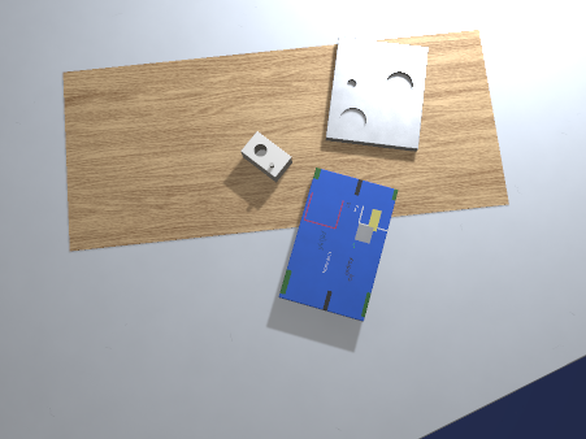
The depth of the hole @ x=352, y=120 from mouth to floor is 0.004 m.
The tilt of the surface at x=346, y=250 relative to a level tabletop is 0°.
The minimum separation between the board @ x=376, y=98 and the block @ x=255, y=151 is 0.060 m.
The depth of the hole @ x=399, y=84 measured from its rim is 0.006 m.
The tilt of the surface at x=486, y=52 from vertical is 87°.
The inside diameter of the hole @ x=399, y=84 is 0.040 m.
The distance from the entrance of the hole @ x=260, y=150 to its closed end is 0.026 m.
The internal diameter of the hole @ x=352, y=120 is 0.039 m.
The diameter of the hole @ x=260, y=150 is 0.019 m.
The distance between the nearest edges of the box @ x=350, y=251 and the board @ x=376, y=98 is 0.049 m.
